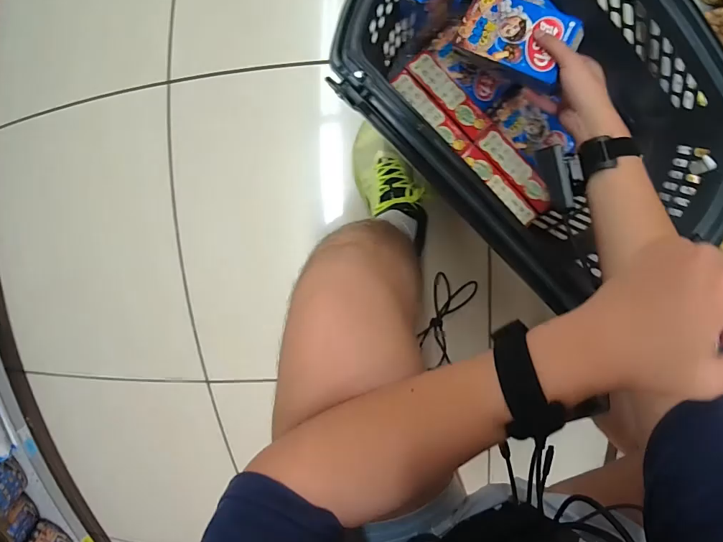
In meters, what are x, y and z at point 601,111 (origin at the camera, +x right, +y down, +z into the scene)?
(0.229, -0.158, 0.364)

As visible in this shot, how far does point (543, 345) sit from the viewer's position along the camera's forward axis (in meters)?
0.225

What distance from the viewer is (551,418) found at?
219 mm

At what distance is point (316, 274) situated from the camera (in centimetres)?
34.7

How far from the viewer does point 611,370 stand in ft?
0.651

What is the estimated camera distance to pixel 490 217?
393mm

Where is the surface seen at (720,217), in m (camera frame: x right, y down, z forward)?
(0.423, -0.059, 0.395)

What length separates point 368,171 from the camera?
723mm

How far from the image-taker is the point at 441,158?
1.249 ft

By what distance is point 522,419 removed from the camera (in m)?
0.219

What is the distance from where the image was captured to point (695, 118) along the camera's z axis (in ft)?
1.427
